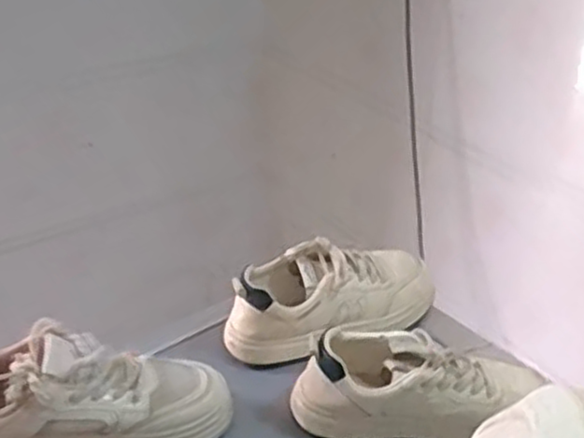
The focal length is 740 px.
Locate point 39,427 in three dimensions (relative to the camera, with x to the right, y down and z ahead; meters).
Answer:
(-0.209, 0.173, 0.627)

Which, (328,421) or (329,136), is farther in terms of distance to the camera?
(329,136)

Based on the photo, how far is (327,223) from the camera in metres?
1.773

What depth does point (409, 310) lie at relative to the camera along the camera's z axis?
82.2 cm

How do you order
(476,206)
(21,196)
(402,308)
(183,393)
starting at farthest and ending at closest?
1. (21,196)
2. (476,206)
3. (402,308)
4. (183,393)

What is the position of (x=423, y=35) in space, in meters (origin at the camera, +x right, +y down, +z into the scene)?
(0.213, -0.296, 1.198)

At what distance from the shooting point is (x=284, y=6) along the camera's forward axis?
1582mm

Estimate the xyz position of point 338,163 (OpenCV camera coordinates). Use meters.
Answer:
(0.110, -0.128, 1.740)

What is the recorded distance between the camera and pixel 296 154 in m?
1.734

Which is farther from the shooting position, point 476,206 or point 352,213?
point 352,213

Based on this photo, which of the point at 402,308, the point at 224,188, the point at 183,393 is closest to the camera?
the point at 183,393

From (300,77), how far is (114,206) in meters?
0.494

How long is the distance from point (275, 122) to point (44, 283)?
24.18 inches

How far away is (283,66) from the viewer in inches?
65.17

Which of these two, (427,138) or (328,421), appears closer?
(328,421)

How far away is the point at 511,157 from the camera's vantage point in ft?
3.793

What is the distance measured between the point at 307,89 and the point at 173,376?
110.3 cm

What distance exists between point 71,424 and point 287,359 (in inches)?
9.02

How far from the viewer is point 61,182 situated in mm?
1537

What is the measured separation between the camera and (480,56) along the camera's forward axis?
3.681ft

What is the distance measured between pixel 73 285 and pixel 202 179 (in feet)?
1.212

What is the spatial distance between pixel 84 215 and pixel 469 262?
2.649 feet

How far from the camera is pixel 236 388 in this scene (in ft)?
2.558
